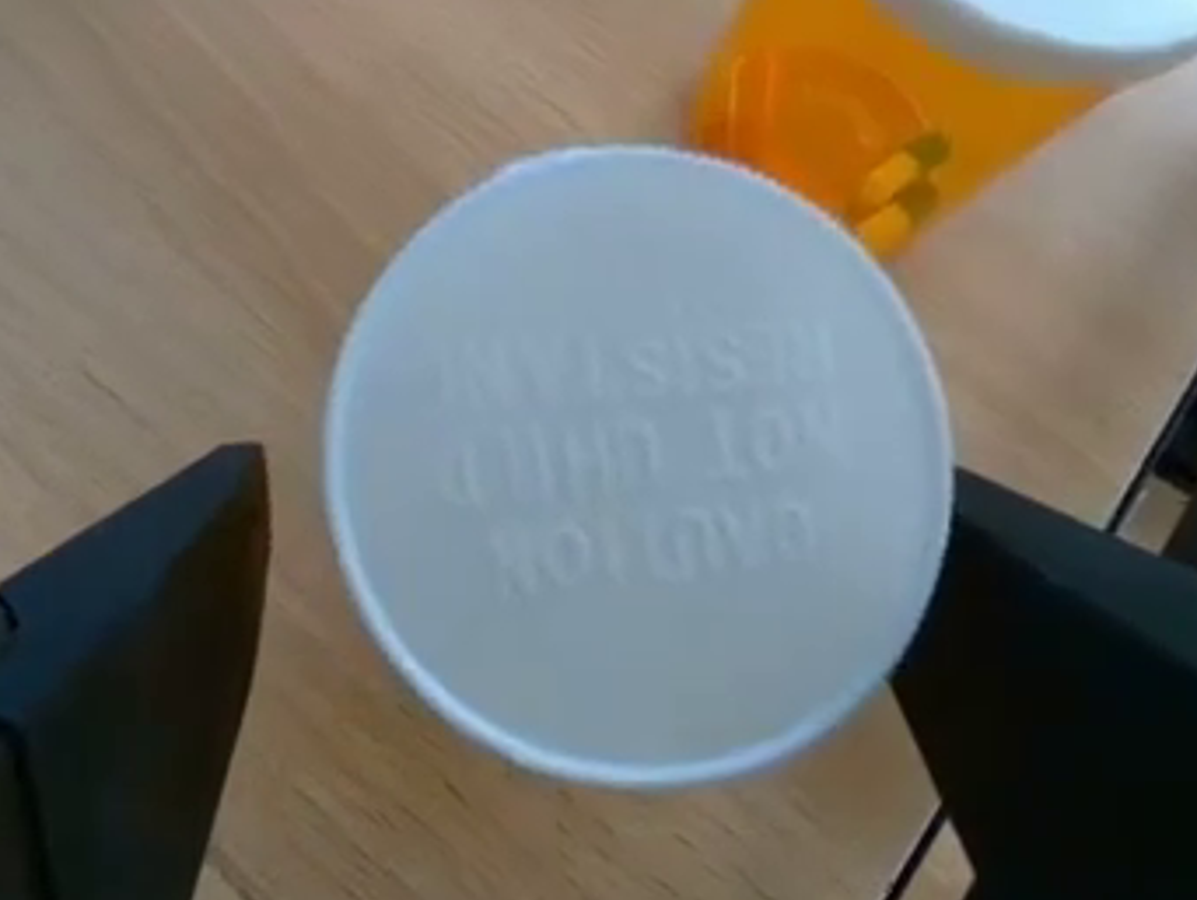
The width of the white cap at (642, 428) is 0.043 m.
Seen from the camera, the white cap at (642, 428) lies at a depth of 0.077 m.
